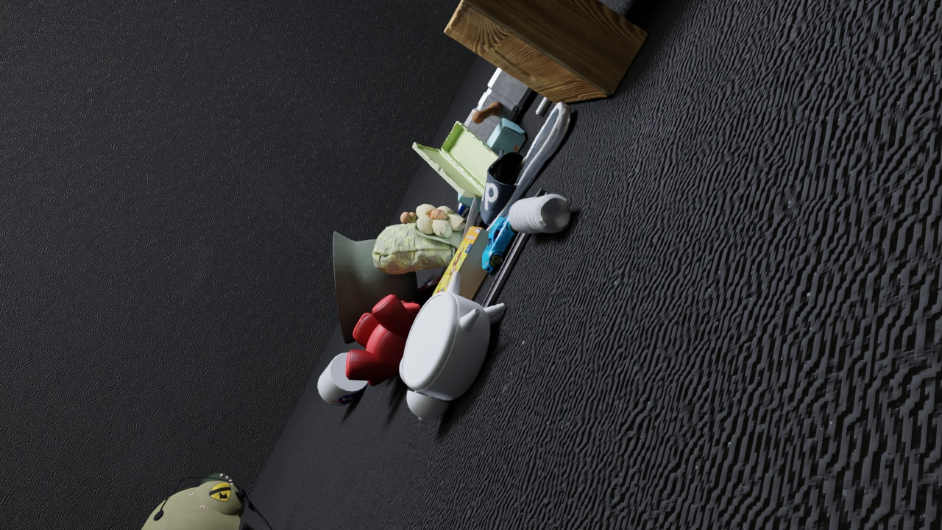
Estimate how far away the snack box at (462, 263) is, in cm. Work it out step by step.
Edges: (486, 230), (452, 293)
Real size ≈ 11.0 cm
Apparent size = √((486 - 452)² + (293 - 230)²) = 72 px
Focal length ≈ 680 px
Depth = focal length · real size / apparent size = 680 · 11.0 / 72 = 103.9 cm
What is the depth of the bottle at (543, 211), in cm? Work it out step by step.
Edges: (508, 213), (571, 212)
Real size ≈ 7.6 cm
Apparent size = √((571 - 508)² + (213 - 212)²) = 63 px
Depth = focal length · real size / apparent size = 680 · 7.6 / 63 = 82.0 cm
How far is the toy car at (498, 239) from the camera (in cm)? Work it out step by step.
Edges: (507, 215), (482, 268)
Real size ≈ 8.4 cm
Apparent size = √((507 - 482)² + (268 - 215)²) = 59 px
Depth = focal length · real size / apparent size = 680 · 8.4 / 59 = 96.8 cm
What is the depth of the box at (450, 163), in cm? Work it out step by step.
Edges: (415, 142), (469, 197)
Real size ≈ 14.0 cm
Apparent size = √((469 - 415)² + (197 - 142)²) = 77 px
Depth = focal length · real size / apparent size = 680 · 14.0 / 77 = 123.6 cm
